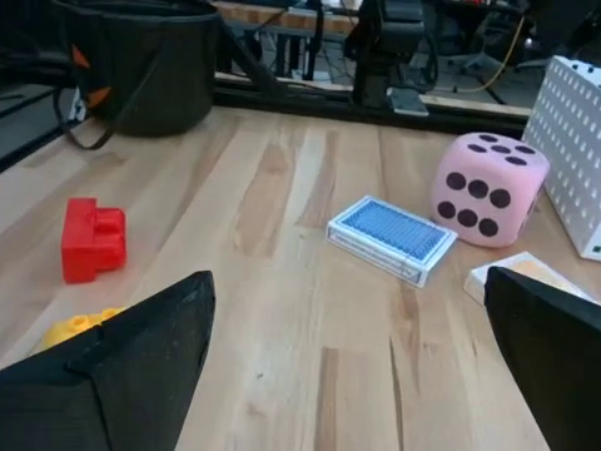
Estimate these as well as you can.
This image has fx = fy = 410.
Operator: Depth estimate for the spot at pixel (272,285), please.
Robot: 300 millimeters
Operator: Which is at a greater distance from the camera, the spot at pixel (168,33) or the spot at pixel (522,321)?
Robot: the spot at pixel (168,33)
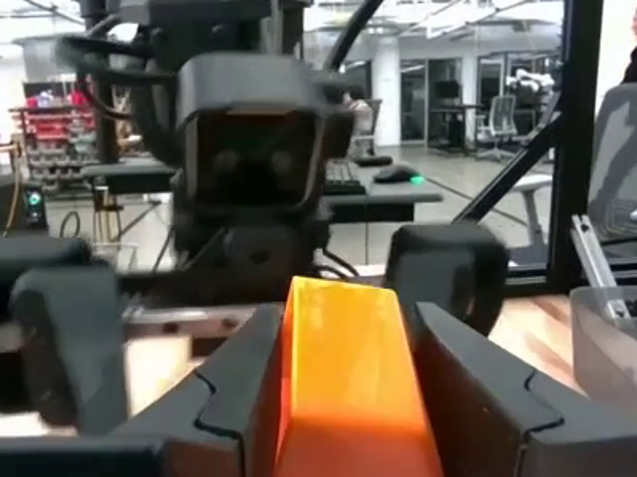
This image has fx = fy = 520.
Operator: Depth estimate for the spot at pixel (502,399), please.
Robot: 69 millimeters
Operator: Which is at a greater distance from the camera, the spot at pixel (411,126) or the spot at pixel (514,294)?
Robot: the spot at pixel (411,126)
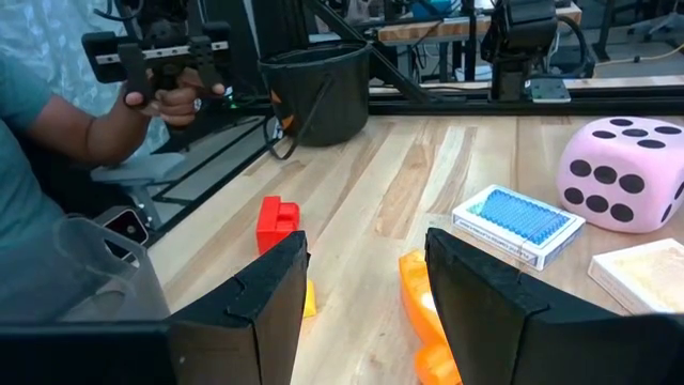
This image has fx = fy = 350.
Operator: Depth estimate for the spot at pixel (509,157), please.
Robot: 443 millimeters
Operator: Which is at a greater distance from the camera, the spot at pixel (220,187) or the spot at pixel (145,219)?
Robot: the spot at pixel (220,187)
